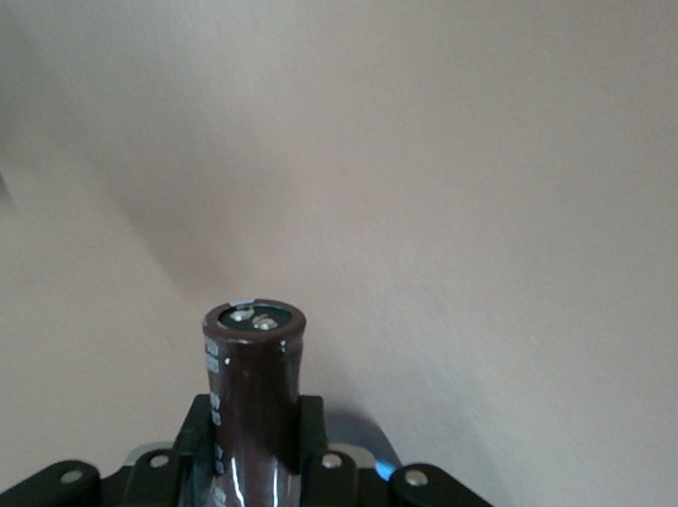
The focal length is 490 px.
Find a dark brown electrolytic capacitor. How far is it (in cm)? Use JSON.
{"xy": [254, 336], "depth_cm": 13.0}
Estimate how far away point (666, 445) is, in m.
0.273
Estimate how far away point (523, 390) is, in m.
0.266
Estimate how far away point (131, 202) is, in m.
0.245
